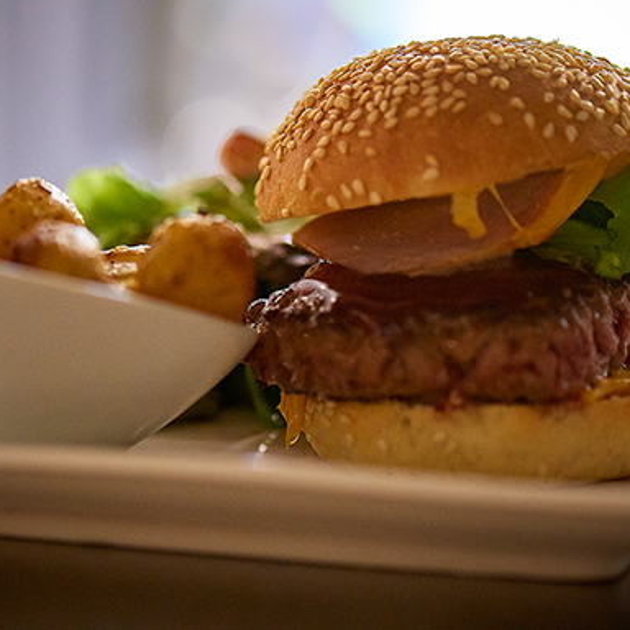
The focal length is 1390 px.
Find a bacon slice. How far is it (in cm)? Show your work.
Location: (451, 223)
Edges: (307, 250), (599, 181)
Apparent size = √((599 - 307)² + (250 - 181)²) = 300 px
Physical size ≈ 7.3 cm
Distance from the camera = focal length · physical size / apparent size = 1390 · 7.3 / 300 = 33.8 cm
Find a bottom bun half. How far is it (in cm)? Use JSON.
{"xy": [520, 430], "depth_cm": 32.3}
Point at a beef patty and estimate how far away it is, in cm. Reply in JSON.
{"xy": [465, 332], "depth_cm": 32.5}
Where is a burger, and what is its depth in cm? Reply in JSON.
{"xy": [488, 263], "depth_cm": 34.5}
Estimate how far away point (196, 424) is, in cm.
38.6
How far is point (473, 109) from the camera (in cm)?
32.8
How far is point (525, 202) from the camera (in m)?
0.34
